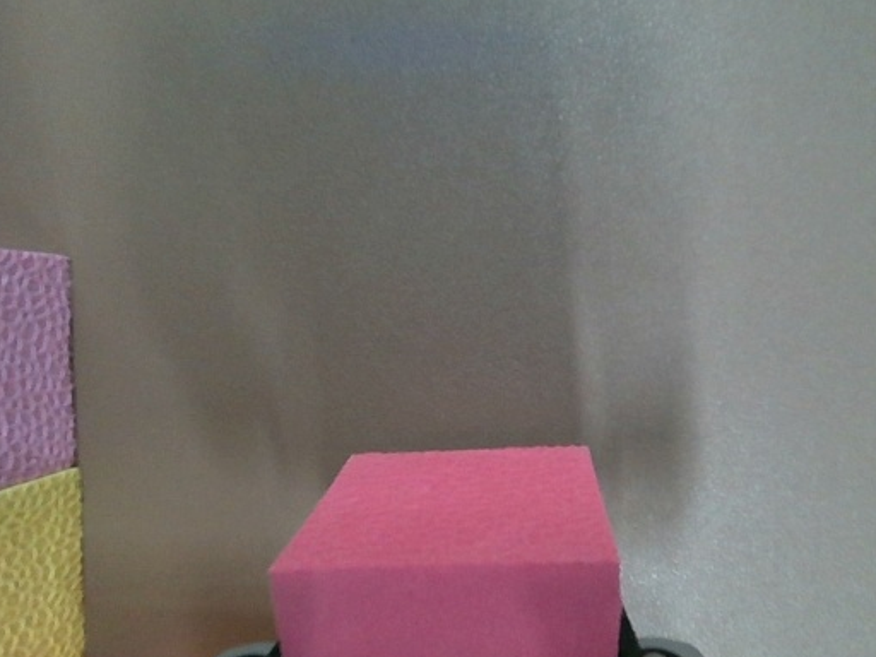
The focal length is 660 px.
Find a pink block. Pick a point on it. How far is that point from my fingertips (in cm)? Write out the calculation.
Where the fingertips would meet: pixel (468, 598), depth ≈ 16.4 cm
Pink block: pixel (449, 603), depth ≈ 10.5 cm
Forward = object depth - fingertip depth = 10.5 - 16.4 = -5.9 cm
Right of the fingertips ≈ 0.1 cm
Down from the fingertips ≈ -2.1 cm
Distance = √(forward² + right² + down²) = √((-5.9)² + 0.1² + (-2.1)²) = 6.3 cm
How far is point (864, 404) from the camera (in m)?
0.172
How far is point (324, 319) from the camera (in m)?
0.179
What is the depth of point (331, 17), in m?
0.174
